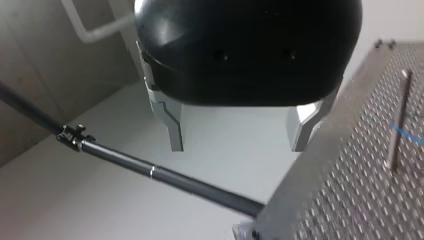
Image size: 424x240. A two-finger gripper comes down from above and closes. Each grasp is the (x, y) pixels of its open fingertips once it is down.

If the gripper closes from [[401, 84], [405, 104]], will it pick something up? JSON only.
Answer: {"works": true}

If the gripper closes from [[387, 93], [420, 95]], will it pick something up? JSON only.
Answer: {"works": true}

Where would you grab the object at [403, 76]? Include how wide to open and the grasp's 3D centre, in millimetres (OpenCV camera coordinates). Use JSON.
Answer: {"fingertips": [[390, 94], [417, 94]], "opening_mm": 29, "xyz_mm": [231, -44, 375]}

